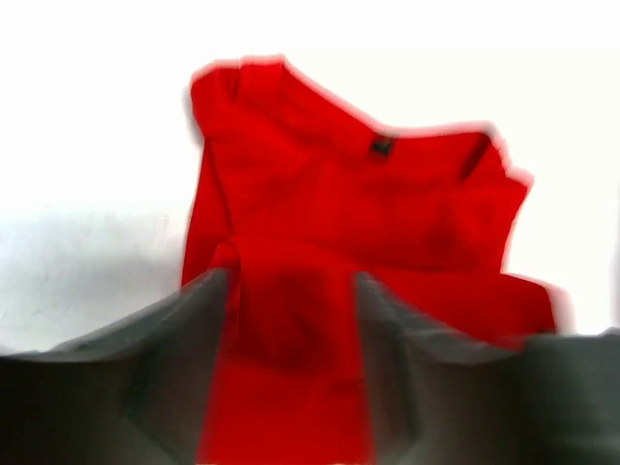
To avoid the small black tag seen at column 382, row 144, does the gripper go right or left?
left
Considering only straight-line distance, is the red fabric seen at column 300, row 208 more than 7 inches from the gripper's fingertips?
no
